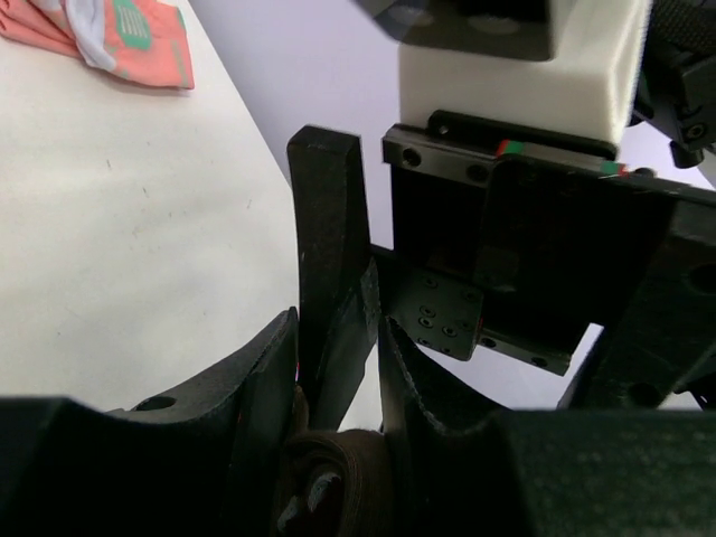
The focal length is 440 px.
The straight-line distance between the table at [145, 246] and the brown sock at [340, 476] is 0.331 m.
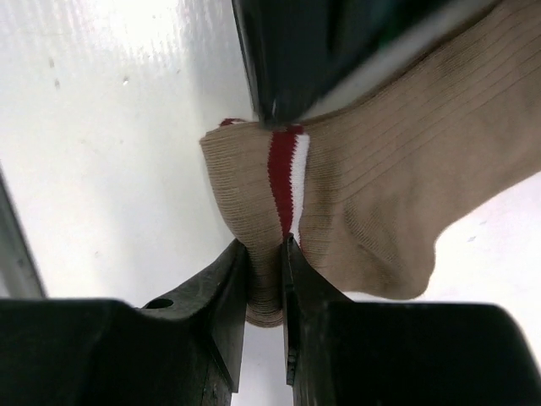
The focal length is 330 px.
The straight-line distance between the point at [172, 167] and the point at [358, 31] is 0.097 m.
